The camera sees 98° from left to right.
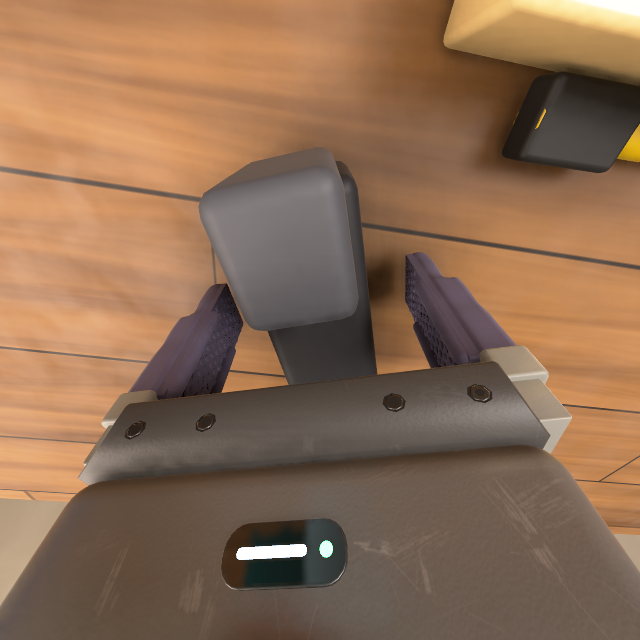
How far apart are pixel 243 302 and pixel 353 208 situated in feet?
0.165

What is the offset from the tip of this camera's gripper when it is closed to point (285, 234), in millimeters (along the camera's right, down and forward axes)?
(-8, -6, -82)

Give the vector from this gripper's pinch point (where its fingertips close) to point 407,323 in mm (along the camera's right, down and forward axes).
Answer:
(58, 18, 29)

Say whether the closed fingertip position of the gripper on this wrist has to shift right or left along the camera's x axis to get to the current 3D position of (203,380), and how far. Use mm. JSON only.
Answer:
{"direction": "left", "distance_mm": 46}

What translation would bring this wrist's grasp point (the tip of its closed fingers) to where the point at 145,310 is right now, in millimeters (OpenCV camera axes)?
(-109, 10, 22)

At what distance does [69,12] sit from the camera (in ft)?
0.326

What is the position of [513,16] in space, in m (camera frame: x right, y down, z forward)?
(0.049, -0.076, 0.070)

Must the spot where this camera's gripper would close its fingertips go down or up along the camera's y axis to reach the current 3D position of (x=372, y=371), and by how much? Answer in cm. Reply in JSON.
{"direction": "down", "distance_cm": 4.3}

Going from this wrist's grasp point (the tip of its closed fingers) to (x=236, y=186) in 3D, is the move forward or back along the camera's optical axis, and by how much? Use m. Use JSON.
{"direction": "back", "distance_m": 0.086}

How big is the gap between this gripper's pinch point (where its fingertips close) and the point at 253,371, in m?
0.091

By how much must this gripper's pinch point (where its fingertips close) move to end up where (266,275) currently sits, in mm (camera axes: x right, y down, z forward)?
(-14, 3, -76)

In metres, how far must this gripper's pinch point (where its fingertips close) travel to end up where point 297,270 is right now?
0.077

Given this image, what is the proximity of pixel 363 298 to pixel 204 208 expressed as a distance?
0.071m

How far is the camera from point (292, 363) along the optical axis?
0.140 meters

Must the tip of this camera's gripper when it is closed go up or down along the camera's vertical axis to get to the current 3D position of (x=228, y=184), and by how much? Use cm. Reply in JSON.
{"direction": "up", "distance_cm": 1.8}

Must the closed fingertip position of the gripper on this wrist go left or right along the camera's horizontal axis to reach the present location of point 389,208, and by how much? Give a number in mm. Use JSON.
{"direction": "right", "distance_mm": 36}

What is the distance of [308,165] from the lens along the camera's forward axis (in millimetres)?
67

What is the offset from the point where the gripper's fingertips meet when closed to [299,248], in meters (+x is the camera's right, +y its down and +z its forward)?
(-0.004, -0.003, -0.080)

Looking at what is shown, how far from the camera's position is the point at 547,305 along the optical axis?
0.173m

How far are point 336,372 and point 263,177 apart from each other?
101 mm
